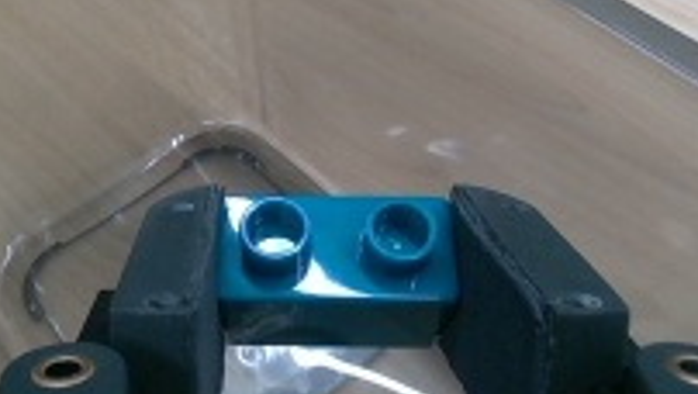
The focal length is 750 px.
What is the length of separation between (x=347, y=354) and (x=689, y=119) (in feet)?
0.439

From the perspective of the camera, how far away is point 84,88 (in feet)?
0.908

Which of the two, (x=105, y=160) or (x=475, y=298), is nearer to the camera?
(x=475, y=298)

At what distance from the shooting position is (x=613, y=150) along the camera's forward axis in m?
0.182

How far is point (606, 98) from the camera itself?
0.175 meters

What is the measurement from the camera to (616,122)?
176 millimetres

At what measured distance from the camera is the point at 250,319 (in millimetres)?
99

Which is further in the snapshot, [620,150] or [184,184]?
[184,184]

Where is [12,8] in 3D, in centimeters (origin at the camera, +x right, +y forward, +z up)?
(-11.1, 23.6, 6.2)

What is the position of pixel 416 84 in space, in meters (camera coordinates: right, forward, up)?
(0.020, 0.233, 0.034)

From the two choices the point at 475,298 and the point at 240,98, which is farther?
the point at 240,98

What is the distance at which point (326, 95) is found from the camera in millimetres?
278

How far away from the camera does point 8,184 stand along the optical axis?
0.274 m

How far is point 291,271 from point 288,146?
20.9 cm

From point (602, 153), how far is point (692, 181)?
0.024 m

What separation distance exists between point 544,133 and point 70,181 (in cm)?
18.9

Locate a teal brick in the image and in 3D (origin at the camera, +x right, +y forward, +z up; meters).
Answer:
(340, 267), at (-0.001, 0.101, -0.010)

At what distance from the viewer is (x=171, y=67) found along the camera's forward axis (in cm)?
29.9
